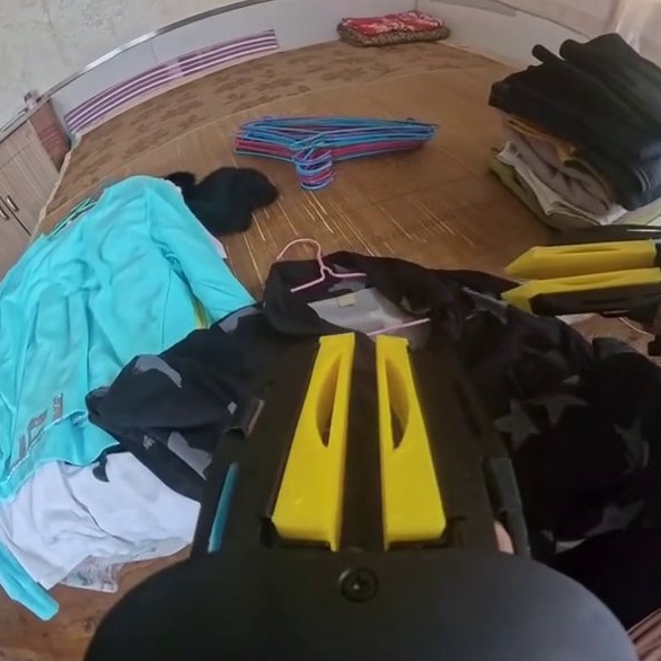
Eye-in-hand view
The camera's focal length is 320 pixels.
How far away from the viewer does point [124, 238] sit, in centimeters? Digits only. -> 49.9
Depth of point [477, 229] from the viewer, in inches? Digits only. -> 21.1
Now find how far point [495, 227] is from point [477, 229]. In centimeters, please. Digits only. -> 4.1
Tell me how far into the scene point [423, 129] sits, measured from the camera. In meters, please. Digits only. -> 0.643
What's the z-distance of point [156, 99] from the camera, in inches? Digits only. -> 56.0
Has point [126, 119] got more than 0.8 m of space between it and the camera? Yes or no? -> Yes.
